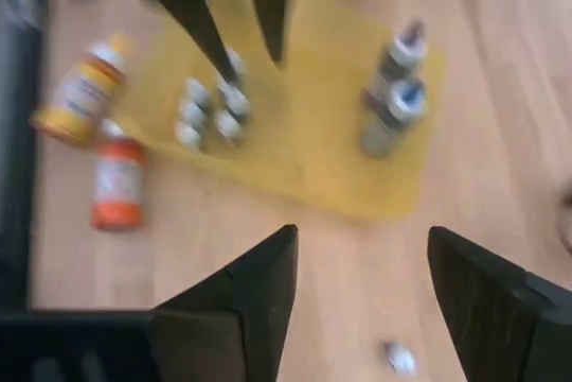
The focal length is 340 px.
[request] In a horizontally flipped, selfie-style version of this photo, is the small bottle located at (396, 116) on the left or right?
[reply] left
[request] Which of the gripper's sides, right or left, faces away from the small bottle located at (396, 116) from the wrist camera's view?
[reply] left
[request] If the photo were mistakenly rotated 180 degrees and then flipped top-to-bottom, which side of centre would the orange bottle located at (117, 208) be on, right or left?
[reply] right
